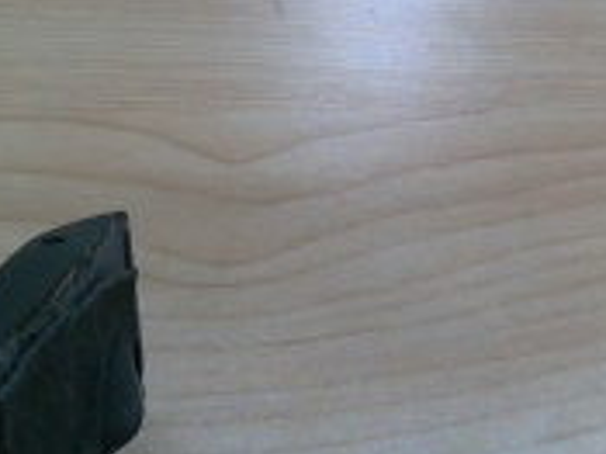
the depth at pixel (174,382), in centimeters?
12.1 centimeters

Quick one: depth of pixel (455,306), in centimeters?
13.5 centimeters

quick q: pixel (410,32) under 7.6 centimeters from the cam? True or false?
false

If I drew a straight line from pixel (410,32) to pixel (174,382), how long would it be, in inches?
4.2 inches

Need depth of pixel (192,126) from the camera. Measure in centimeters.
15.6 centimeters

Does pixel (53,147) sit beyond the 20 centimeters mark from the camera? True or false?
false

